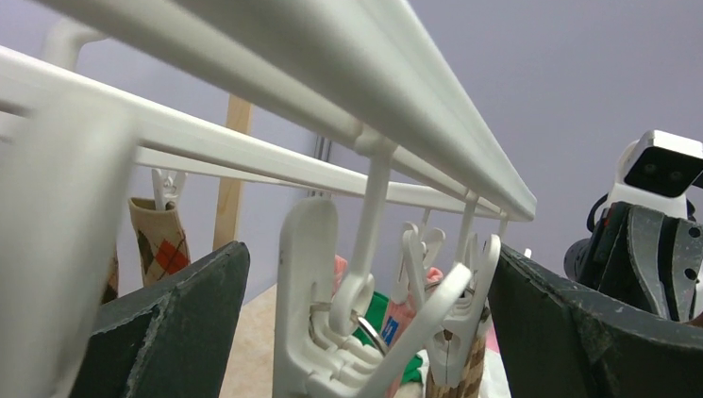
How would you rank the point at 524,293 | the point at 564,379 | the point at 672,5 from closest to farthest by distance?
the point at 564,379
the point at 524,293
the point at 672,5

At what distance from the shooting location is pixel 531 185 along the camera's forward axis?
84.7 cm

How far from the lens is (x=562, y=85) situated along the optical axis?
0.786m

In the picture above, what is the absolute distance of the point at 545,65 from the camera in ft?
2.594

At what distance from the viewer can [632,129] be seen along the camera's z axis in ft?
2.463

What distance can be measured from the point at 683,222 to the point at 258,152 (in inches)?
11.81

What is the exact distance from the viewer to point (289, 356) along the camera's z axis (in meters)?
0.074

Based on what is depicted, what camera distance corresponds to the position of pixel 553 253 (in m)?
0.856

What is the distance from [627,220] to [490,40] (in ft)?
2.088

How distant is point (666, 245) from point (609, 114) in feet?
1.939

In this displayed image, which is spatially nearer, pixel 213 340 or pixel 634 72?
pixel 213 340

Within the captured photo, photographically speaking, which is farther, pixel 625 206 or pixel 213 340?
pixel 625 206

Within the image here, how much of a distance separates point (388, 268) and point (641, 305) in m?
0.779

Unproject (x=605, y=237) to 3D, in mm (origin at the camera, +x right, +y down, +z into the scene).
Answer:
(195, 29, 305)

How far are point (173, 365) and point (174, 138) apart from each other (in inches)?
2.76

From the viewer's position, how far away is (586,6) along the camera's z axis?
0.745m

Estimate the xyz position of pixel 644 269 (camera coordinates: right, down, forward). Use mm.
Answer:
(199, 48, 268)

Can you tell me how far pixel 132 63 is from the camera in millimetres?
522

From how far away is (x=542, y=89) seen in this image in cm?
80.2

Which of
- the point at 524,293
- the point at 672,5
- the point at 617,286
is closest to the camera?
the point at 524,293

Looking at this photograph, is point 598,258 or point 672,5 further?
point 672,5

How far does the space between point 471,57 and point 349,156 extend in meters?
0.359

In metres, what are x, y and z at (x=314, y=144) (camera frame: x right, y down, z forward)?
(-0.090, -0.133, 1.008)
